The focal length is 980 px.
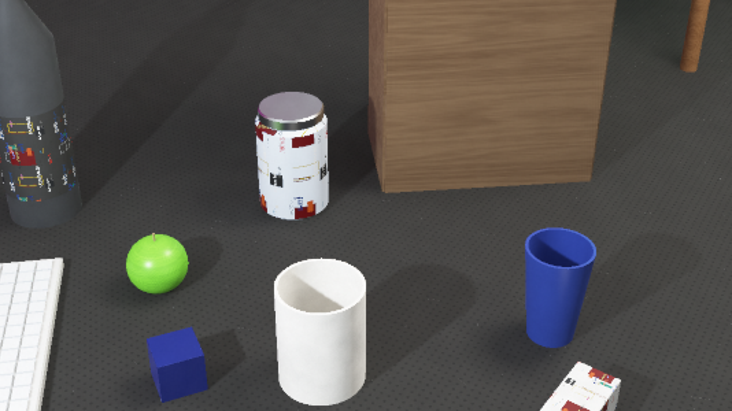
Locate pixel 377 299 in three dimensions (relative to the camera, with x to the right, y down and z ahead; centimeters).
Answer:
(1.3, 10.5, 110.9)

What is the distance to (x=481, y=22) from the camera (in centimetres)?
117.9

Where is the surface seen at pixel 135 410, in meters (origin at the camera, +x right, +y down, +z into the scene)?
(-0.224, 0.198, 0.964)

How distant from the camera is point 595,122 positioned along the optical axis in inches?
50.17

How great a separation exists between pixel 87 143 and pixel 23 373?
1.627 feet

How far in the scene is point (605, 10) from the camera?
1.19m

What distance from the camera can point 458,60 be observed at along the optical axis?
120.4 cm

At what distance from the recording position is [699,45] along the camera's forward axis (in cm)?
159.3

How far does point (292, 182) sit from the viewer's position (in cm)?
120.4

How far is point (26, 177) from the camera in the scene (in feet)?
3.89

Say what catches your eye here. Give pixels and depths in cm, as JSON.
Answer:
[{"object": "bottle", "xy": [26, 108], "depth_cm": 113.7}, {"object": "cup", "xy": [555, 284], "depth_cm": 98.6}, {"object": "block", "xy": [177, 365], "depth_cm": 95.5}, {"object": "mug", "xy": [324, 340], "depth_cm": 92.5}]

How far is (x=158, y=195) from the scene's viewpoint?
50.81 inches

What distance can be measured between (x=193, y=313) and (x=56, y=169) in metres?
0.27
